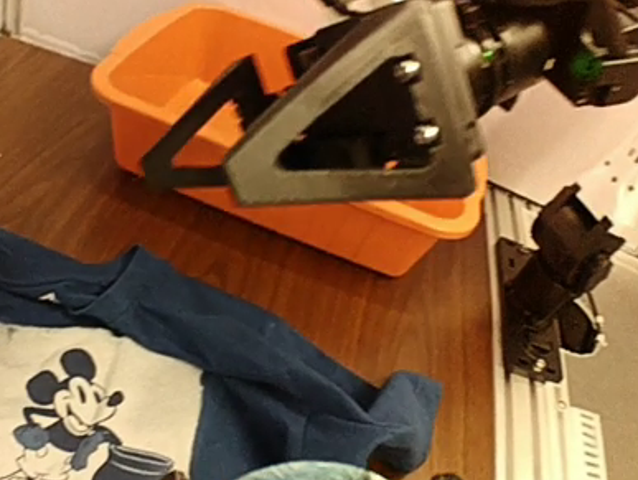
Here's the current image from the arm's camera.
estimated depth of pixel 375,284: 54.1 centimeters
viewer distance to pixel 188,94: 65.9 centimeters
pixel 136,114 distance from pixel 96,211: 10.5 centimeters
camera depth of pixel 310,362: 44.4 centimeters
